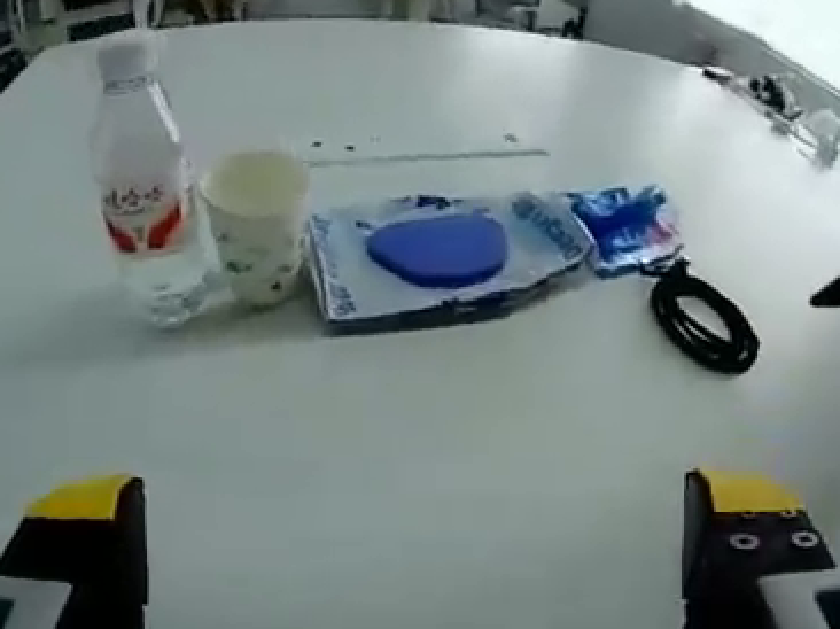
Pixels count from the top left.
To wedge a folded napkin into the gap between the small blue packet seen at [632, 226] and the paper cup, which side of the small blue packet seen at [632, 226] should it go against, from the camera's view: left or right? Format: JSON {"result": "left"}
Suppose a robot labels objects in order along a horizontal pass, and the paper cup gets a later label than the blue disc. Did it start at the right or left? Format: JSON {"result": "right"}
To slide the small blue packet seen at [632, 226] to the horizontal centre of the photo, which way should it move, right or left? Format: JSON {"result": "left"}
